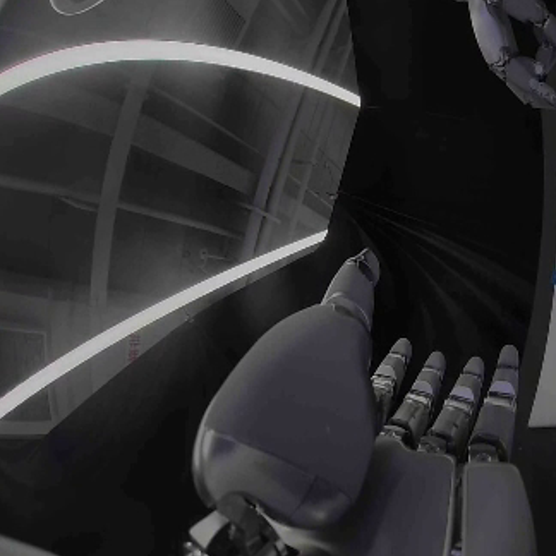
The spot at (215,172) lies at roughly 2.16 m from the camera.
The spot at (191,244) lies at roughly 2.41 m from the camera.
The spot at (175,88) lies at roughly 1.90 m from the camera.
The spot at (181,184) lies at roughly 2.15 m from the camera.
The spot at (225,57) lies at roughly 1.27 m from the camera.
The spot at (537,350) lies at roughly 0.15 m from the camera.
